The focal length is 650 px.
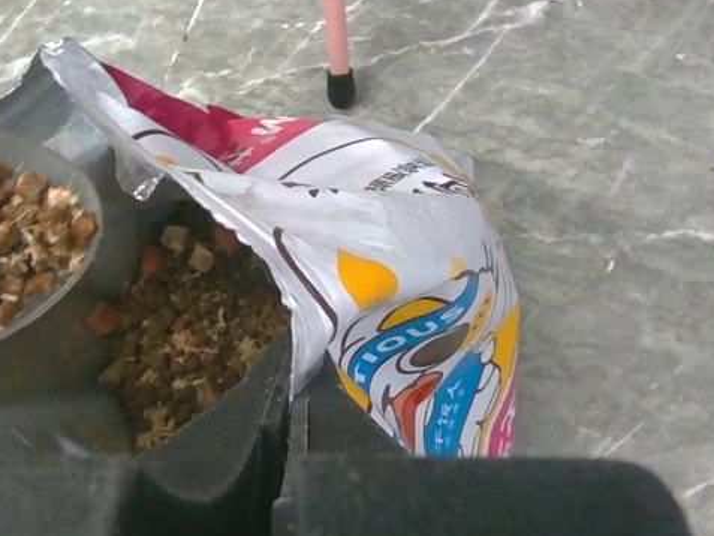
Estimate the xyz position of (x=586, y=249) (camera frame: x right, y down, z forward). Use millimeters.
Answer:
(149, -12, 431)

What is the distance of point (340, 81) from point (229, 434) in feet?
1.244

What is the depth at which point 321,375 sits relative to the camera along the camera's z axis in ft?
0.380

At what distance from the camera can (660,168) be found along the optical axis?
0.437m

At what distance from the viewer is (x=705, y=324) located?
0.419 metres

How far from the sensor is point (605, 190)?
437mm

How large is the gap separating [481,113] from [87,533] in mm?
447

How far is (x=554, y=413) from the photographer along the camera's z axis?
0.415 meters

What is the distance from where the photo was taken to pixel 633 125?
1.453ft

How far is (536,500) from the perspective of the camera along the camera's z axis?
33 mm

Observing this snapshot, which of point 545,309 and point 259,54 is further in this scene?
point 259,54

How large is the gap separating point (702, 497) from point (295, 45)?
1.307 feet

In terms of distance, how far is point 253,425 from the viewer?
0.089 meters

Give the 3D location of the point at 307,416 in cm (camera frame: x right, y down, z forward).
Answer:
(-0.7, 2.2, 9.4)

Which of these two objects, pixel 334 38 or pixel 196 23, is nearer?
pixel 334 38

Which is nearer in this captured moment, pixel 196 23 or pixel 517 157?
pixel 517 157

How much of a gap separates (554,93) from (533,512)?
1.495 feet

